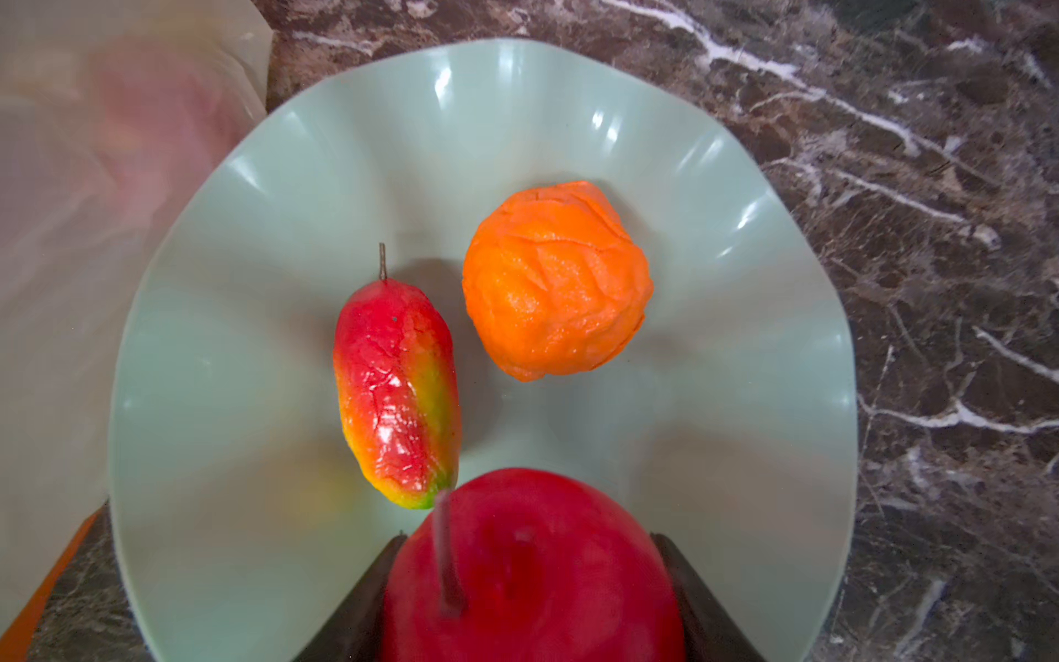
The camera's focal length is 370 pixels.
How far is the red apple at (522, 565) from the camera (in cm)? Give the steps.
True size ~ 5.3 cm
Edge pixels: (392, 565), (664, 565)
Apparent size = 664 - 392 = 272 px
Distance = focal length * true size / apparent size = 370 * 5.3 / 272 = 7.2 cm
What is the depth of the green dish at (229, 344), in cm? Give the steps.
True size ~ 22.6 cm
Edge pixels: (120, 350), (852, 350)
Apparent size = 852 - 120 = 732 px
Distance = focal length * true size / apparent size = 370 * 22.6 / 732 = 11.4 cm
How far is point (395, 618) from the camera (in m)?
0.07
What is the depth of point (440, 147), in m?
0.14
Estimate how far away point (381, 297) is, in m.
0.13
